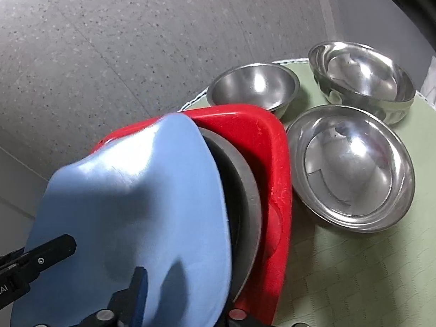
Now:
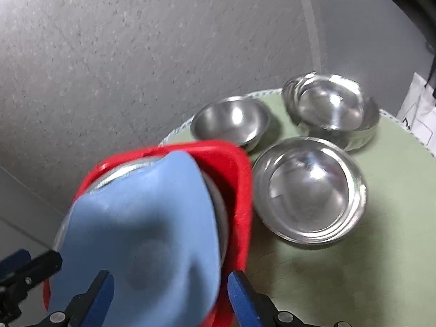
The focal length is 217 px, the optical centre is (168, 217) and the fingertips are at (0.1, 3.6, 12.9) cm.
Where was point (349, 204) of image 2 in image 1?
[396, 185]
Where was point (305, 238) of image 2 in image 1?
[349, 223]
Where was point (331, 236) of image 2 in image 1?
[377, 222]
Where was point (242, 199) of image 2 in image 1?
[277, 172]
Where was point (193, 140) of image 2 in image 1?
[211, 106]
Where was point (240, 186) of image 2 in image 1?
[274, 157]
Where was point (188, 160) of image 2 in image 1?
[189, 123]
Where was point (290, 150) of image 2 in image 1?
[326, 118]
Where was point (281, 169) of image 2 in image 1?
[317, 140]
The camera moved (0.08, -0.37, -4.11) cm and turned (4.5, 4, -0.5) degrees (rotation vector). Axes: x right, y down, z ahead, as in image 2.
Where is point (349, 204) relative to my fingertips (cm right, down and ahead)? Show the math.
Same point in image 1: (396, 185)
Lens distortion: too large to triangulate
Estimated depth ≈ 16.1 cm
Right of the camera ≈ 18.1 cm
Down from the camera ≈ -1.3 cm
From the fingertips = (right, down, depth) − fingertips = (18.1, -1.3, 16.1) − (0.1, 3.6, 12.9) = (18.0, -4.9, 3.2) cm
Between the fingers? no
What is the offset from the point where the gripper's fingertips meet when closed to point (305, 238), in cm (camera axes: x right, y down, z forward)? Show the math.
Same point in image 1: (349, 223)
Lens distortion: too large to triangulate
Estimated depth ≈ 17.8 cm
Right of the camera ≈ 13.1 cm
Down from the camera ≈ 2.0 cm
From the fingertips = (right, down, depth) − fingertips = (13.1, 2.0, 17.8) − (0.1, 3.6, 12.9) = (13.0, -1.6, 4.9) cm
Between the fingers? no
